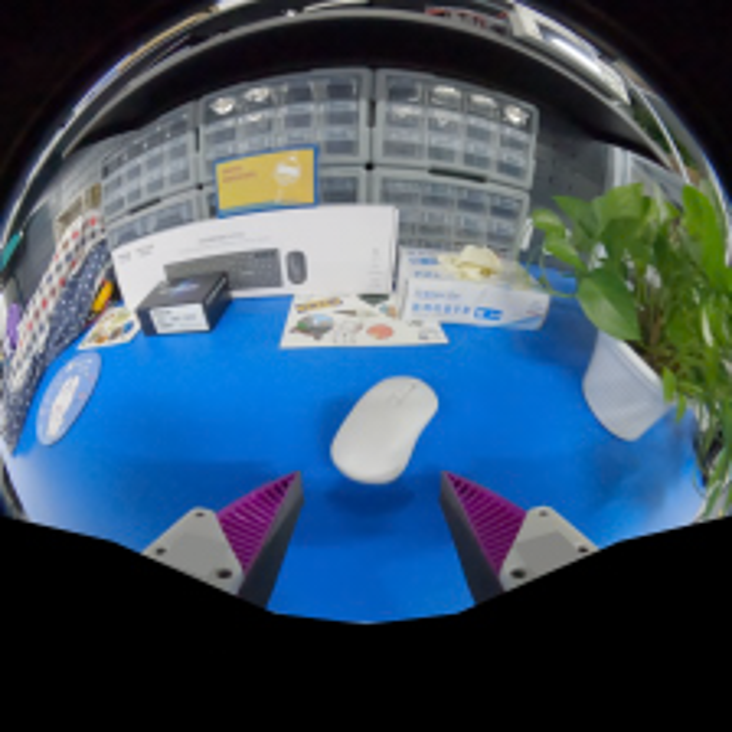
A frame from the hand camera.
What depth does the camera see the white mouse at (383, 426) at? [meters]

0.226 m

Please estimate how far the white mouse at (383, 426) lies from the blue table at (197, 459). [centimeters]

17.4 cm

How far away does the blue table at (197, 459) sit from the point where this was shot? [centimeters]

22.0 cm

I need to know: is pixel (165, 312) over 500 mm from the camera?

No

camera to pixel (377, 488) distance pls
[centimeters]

21.3 cm

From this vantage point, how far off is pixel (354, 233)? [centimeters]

37.0 cm

